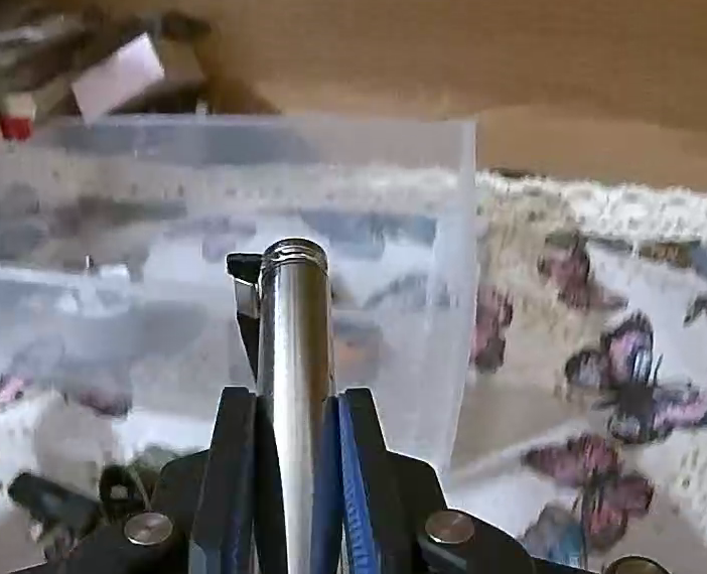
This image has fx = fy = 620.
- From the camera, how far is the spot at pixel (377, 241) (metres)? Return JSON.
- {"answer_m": 0.368}
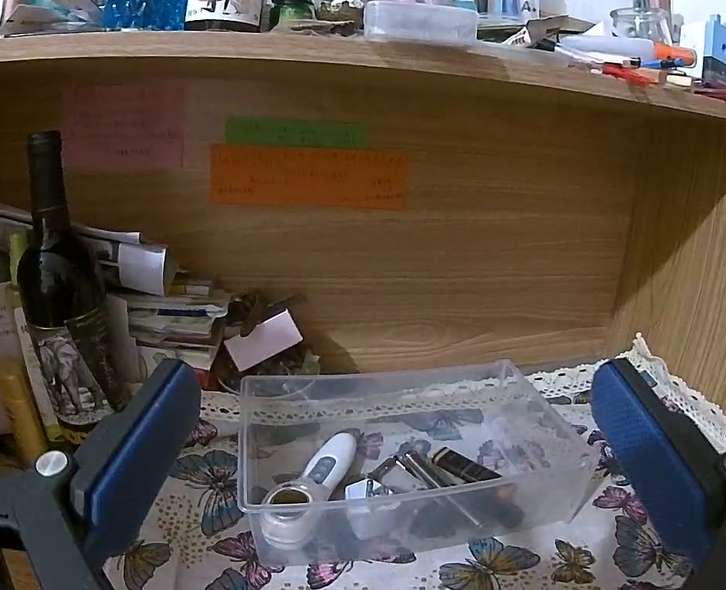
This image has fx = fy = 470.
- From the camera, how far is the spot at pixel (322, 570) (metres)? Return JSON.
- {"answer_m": 0.303}
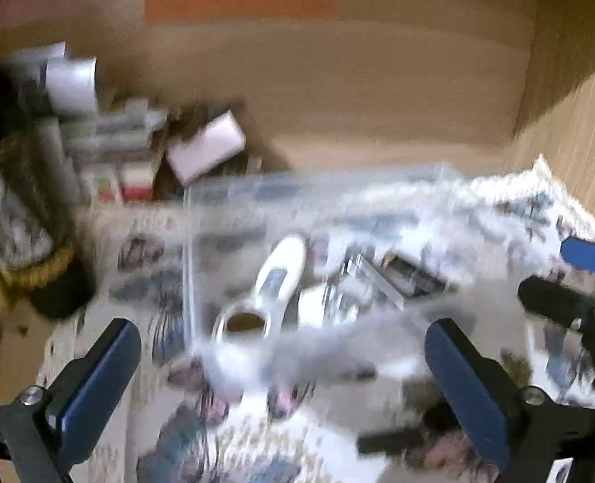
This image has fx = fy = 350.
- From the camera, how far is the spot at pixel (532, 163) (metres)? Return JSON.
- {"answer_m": 0.442}
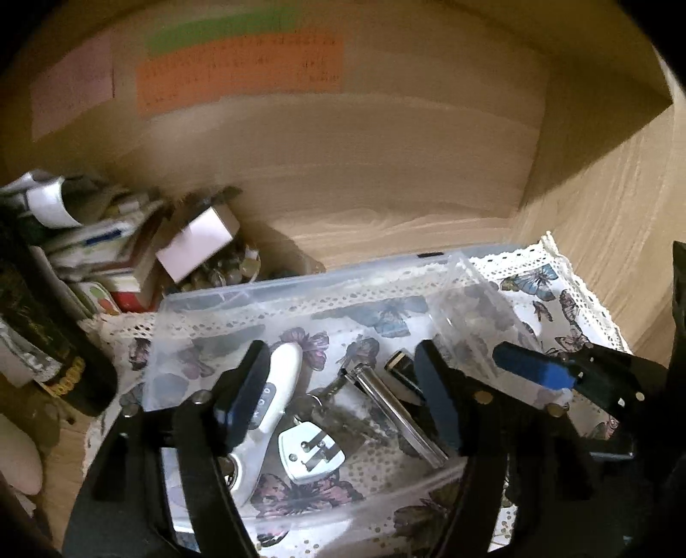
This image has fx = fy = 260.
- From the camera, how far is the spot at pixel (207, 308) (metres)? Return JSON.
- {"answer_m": 0.202}
